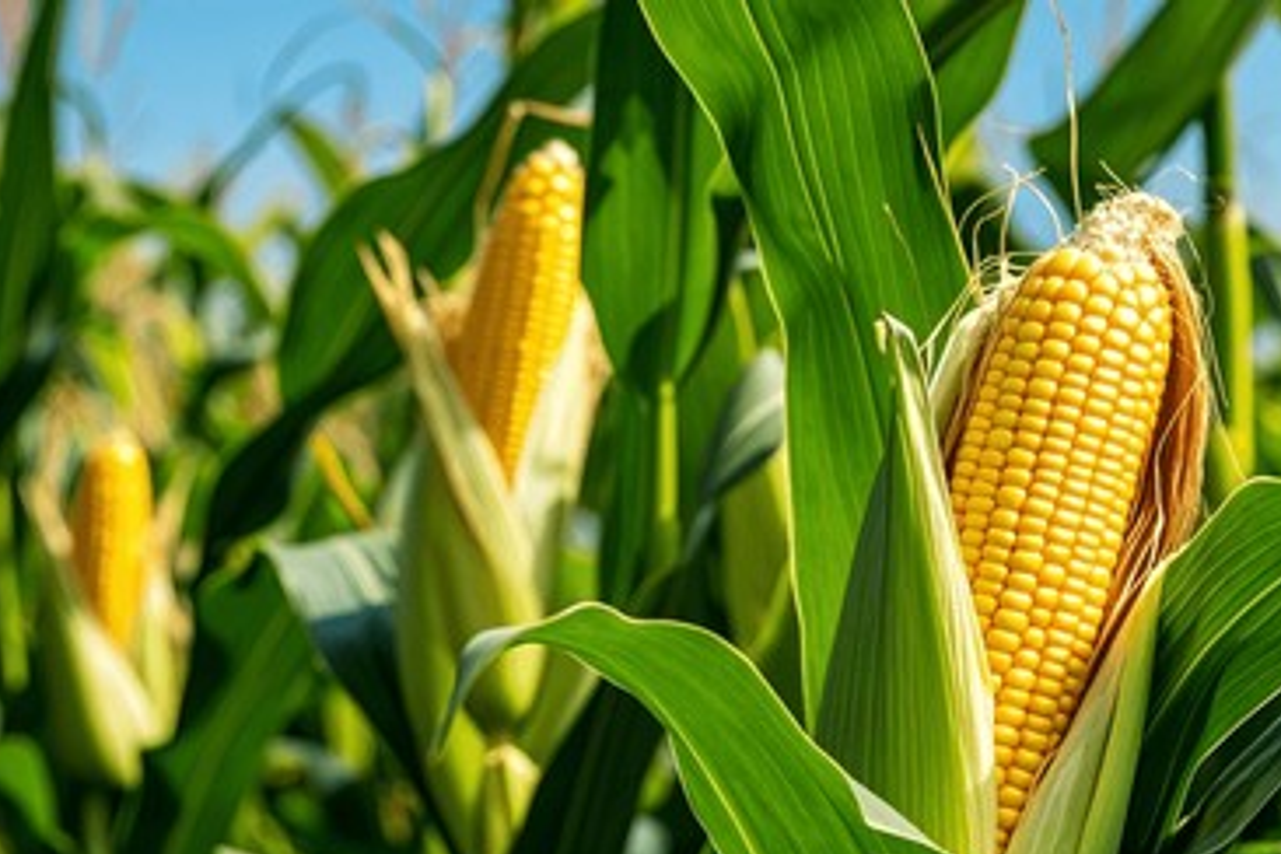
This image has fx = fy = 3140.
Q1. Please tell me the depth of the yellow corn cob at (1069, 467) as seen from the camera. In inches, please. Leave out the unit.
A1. 32.7

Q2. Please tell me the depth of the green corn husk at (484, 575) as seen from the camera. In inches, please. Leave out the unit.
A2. 42.7

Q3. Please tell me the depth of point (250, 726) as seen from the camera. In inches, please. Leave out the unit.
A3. 49.6

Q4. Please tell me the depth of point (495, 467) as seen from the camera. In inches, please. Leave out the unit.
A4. 43.4

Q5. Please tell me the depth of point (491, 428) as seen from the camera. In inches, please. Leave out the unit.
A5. 44.6

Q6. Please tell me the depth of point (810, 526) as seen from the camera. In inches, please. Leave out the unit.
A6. 34.6

